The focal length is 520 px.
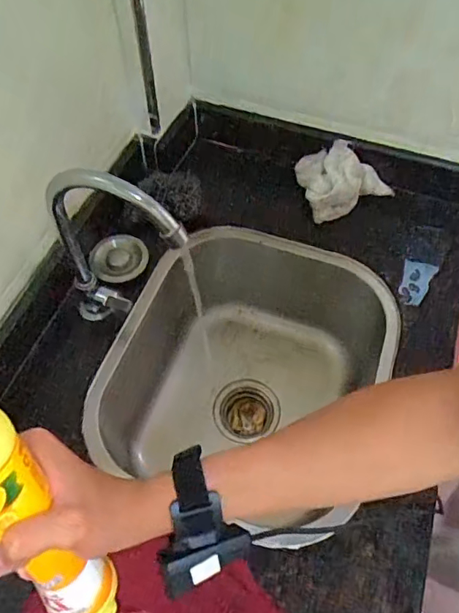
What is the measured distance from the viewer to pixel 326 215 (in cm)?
83.1

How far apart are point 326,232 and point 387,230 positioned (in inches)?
4.41

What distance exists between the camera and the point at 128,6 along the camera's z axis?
0.67 m

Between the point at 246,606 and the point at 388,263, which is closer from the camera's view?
the point at 246,606

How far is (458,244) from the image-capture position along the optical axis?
920 millimetres

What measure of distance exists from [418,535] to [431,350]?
1.753 ft

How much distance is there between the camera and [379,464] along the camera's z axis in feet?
1.21

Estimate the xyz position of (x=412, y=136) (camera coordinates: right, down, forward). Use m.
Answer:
(0.290, -0.269, 0.806)

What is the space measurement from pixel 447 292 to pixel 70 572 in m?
0.85

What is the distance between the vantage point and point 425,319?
3.342 feet

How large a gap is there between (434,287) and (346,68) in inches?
17.90

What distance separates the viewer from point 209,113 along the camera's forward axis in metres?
0.89

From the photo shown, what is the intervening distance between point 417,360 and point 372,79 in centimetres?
56.9

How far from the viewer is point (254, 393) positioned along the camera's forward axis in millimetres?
902

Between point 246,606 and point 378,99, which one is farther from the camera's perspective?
point 378,99

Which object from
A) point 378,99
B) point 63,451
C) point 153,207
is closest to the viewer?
point 63,451

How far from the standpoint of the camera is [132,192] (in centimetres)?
49.0

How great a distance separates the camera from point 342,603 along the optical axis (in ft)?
1.82

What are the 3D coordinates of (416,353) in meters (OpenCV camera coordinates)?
(0.380, 0.095, 1.049)

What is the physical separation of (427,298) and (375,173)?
28.8 centimetres

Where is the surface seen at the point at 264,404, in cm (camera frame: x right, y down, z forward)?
(6.1, 16.9, 90.4)

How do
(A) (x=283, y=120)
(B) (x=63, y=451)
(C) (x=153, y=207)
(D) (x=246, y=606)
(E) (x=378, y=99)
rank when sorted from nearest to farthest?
(B) (x=63, y=451) → (C) (x=153, y=207) → (D) (x=246, y=606) → (E) (x=378, y=99) → (A) (x=283, y=120)

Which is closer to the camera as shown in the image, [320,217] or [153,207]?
[153,207]
